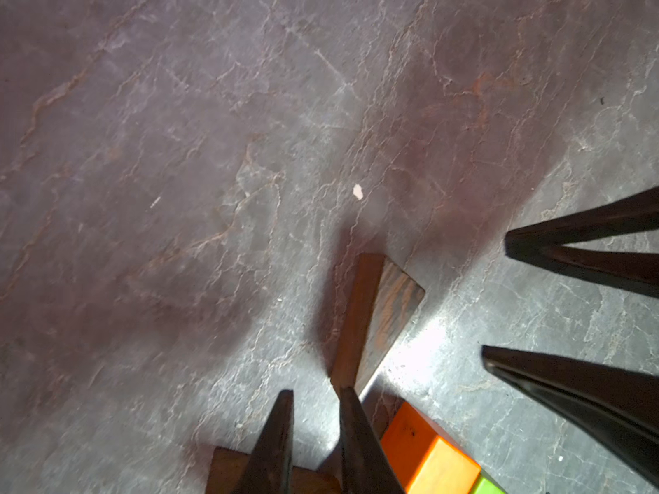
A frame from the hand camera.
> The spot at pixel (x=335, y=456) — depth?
roughly 14 centimetres
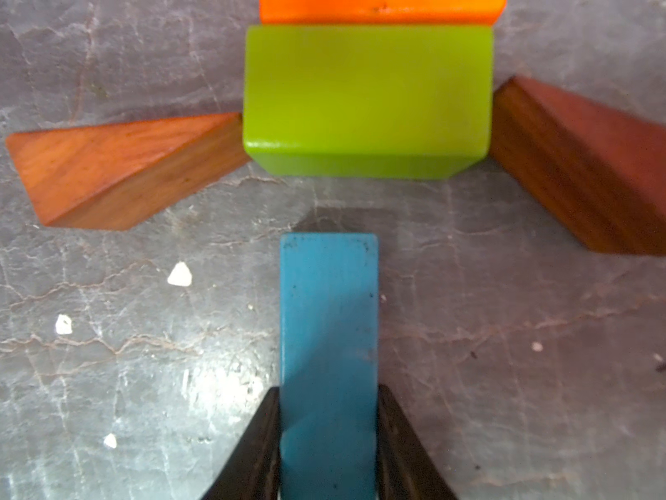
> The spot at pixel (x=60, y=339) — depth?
roughly 10 centimetres
